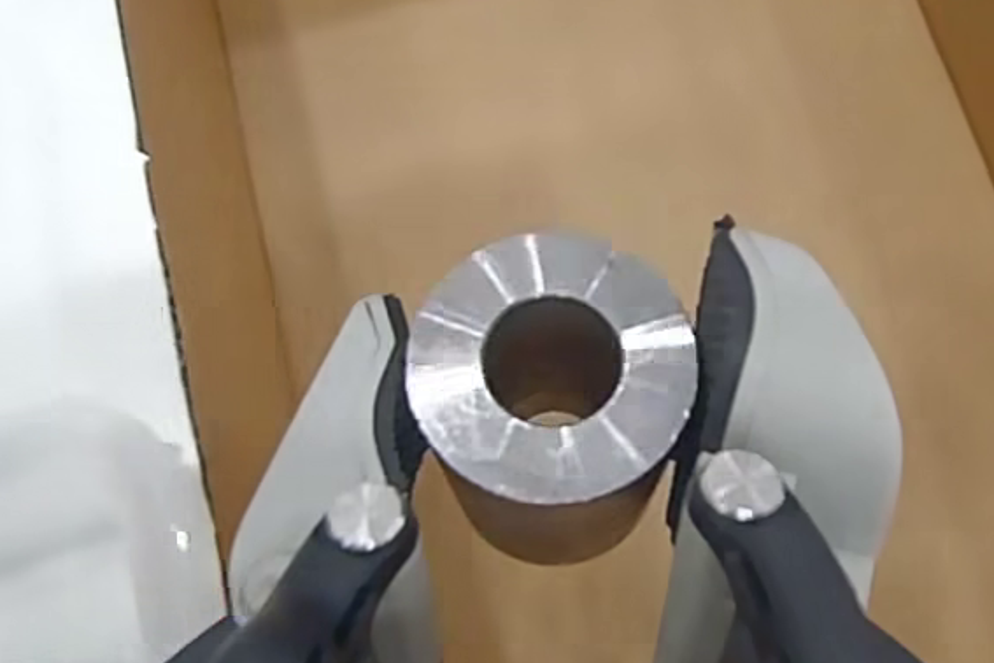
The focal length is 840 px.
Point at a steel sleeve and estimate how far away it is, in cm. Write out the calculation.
Location: (468, 402)
Edge pixels: (412, 325), (668, 453)
Size in the image = √((668 − 412)² + (453 − 325)²) = 286 px
Real size ≈ 3.7 cm
Depth = focal length × real size / size in the image = 840 × 3.7 / 286 = 10.9 cm
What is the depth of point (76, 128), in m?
0.24
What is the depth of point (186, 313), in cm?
16.2
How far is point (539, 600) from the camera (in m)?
0.21
